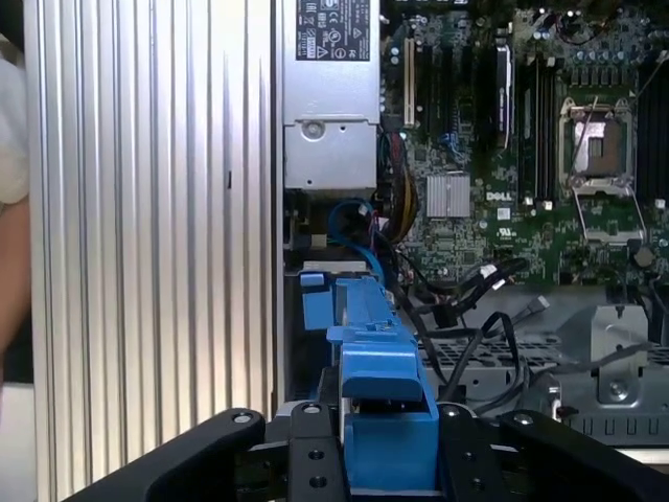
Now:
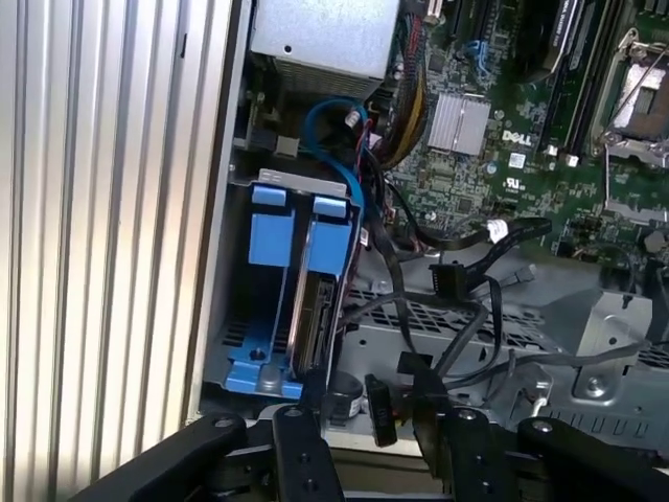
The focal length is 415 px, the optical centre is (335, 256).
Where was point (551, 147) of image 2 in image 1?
[527, 199]
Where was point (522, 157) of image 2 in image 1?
[507, 210]
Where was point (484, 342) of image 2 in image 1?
[507, 367]
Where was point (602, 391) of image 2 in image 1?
[625, 394]
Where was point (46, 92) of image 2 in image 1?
[136, 233]
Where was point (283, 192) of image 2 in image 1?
[321, 275]
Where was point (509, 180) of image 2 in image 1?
[501, 230]
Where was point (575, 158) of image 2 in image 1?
[549, 203]
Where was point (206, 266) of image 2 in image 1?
[276, 336]
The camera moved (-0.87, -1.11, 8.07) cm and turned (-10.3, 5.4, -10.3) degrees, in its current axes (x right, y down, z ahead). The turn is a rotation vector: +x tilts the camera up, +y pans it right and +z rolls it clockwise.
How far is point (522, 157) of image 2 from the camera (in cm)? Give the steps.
Same point in image 1: (507, 210)
Lens distortion: small
Corrected for the turn = (507, 210) rotated by (10.3, -5.4, 10.3) degrees = (479, 164)
Parallax in x = 479 − 522 = -43 px
Pixels from centre = 479 − 335 = 144 px
Depth = (focal length × move right − pixels from centre × move ahead) ÷ parallax = (415 × (-0.87) − 144 × 8.07) ÷ (-43) = (-361.05 − 1162.08) ÷ (-43) = -1523.13 ÷ (-43) = 35.4 cm
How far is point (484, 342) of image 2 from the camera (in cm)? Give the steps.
Same point in image 1: (507, 367)
Lens distortion: small
Corrected for the turn = (507, 367) rotated by (10.3, -5.4, 10.3) degrees = (443, 311)
Parallax in x = 443 − 484 = -41 px
Pixels from centre = 443 − 335 = 108 px
Depth = (focal length × move right − pixels from centre × move ahead) ÷ parallax = (415 × (-0.87) − 108 × 8.07) ÷ (-41) = (-361.05 − 871.56) ÷ (-41) = -1232.61 ÷ (-41) = 30.1 cm
